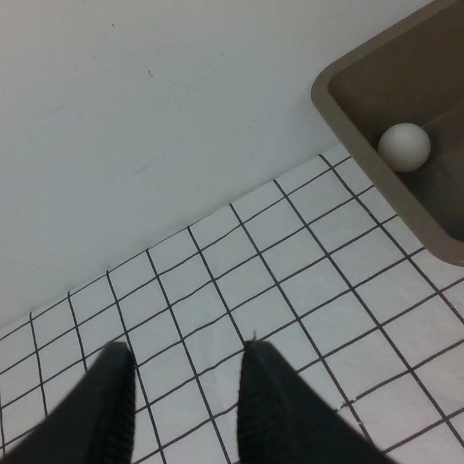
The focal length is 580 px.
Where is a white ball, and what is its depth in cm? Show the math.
Pixel: (405, 140)
Opposite edges: (388, 129), (423, 164)
Span in the image = √((423 − 388)² + (164 − 129)²) = 49 px
True span ≈ 4.0 cm
Depth = focal length × true span ÷ span in the image = 580 × 4.0 ÷ 49 = 47.3 cm
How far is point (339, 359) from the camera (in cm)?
42.9
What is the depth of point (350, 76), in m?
0.474
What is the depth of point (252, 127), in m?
0.522
